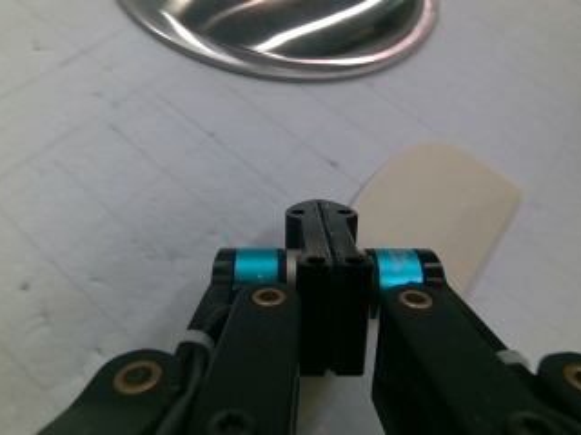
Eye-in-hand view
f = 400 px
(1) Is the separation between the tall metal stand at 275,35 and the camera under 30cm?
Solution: Yes.
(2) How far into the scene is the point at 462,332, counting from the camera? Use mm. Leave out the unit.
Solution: 59
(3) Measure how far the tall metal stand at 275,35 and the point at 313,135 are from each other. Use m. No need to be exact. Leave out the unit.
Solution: 0.05
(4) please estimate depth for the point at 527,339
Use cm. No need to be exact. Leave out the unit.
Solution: 11
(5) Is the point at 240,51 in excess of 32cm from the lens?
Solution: No.
